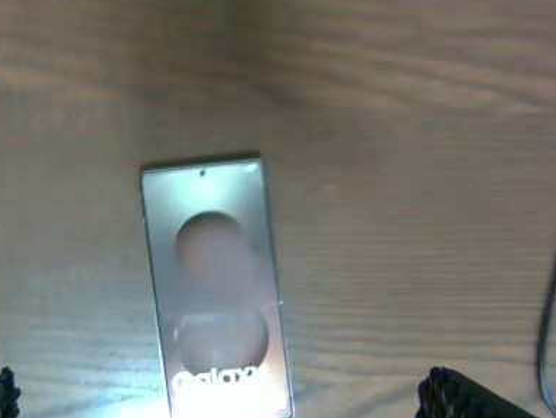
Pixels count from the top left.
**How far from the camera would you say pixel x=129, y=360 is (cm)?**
27.2 cm

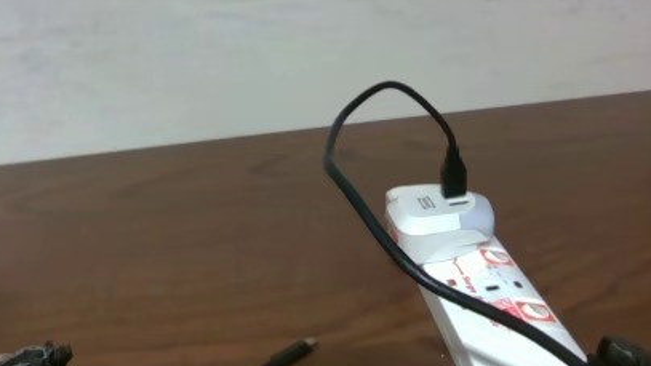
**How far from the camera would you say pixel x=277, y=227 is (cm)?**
43.6 cm

